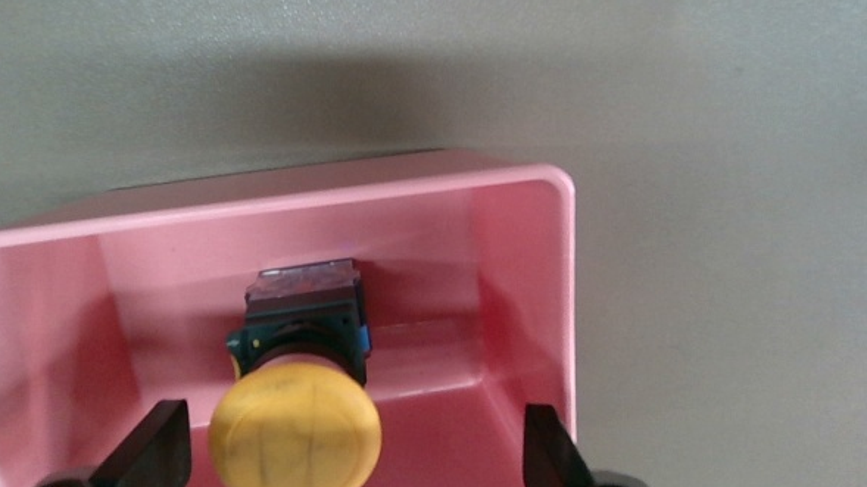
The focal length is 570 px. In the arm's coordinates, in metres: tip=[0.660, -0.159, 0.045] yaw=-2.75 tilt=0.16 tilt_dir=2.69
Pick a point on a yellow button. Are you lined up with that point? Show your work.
Yellow button: pixel (295, 442)
Where the gripper would land: (355, 343)
Error right in the image ≈ -0.016 m
Error up in the image ≈ 0.019 m (measured parallel to the ground, though from here the point appears below the landing spot)
Image right, in the arm's axes = (cos(yaw), sin(yaw)) = (cos(-2.75), sin(-2.75)) = (-0.924, -0.382)
Image up, in the arm's axes = (-sin(yaw), cos(yaw)) = (0.382, -0.924)
Move = error right · image right + error up · image up = -0.016 · (-0.924, -0.382) + 0.019 · (0.382, -0.924) = (0.022, -0.011) m
New position = tip + move = (0.660, -0.159) + (0.022, -0.011) = (0.682, -0.170) m
Distance to move = √(0.022² + (-0.011)²) = 0.025 m
Lined up (within 0.02 m)? 0.025 ≥ 0.02, so no
